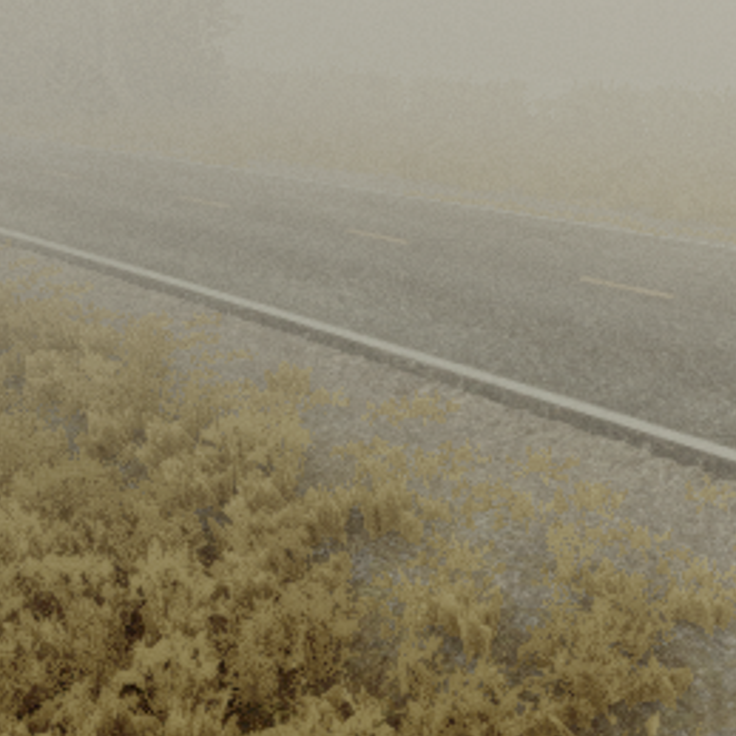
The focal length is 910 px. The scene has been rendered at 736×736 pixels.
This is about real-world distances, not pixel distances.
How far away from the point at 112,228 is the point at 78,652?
41.5 ft

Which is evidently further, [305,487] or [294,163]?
[294,163]

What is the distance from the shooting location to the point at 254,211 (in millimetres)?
18205

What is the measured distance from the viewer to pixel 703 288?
12408mm

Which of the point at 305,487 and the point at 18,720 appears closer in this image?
the point at 18,720

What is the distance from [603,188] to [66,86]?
2393 centimetres

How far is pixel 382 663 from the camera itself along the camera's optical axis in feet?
20.4

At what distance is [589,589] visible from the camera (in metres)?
6.52

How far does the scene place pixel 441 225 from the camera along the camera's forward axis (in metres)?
16.6

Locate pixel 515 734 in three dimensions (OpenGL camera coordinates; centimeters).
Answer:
(85, -203, -516)

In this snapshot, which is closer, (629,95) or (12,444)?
(12,444)

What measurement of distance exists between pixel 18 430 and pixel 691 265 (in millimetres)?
9710

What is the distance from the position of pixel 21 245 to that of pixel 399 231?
6.83m

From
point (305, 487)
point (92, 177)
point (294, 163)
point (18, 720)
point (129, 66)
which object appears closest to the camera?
point (18, 720)

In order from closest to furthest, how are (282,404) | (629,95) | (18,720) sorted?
(18,720)
(282,404)
(629,95)

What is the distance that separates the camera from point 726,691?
18.3 feet

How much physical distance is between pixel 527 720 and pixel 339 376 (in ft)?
19.1

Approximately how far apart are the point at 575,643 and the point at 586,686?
0.25m

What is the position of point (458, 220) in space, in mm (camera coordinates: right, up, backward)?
(1790, 2874, -17171)

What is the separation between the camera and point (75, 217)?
18.4m
